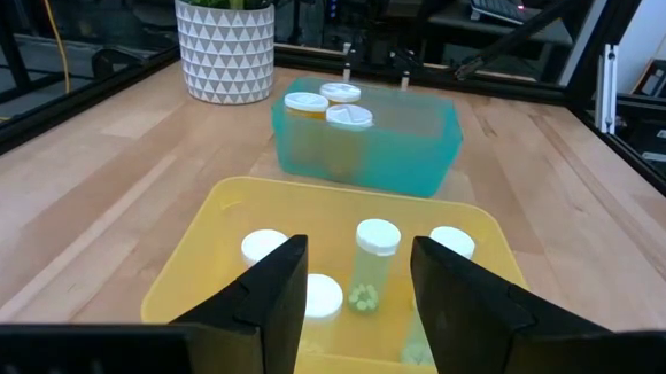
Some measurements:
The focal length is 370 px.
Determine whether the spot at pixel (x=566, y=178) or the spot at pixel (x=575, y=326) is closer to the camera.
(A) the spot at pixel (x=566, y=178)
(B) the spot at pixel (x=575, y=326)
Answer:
B
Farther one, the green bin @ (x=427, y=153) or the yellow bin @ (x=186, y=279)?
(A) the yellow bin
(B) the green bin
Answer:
B
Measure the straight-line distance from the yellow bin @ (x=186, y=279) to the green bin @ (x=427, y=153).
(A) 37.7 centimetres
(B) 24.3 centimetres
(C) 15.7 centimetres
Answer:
B
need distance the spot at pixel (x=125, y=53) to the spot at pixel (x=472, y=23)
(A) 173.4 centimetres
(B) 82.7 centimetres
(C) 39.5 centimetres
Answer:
B
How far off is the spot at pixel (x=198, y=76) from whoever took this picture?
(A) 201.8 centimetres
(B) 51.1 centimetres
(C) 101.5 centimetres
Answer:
B
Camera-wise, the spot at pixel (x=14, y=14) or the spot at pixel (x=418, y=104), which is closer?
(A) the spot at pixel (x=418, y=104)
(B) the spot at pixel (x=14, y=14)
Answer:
A
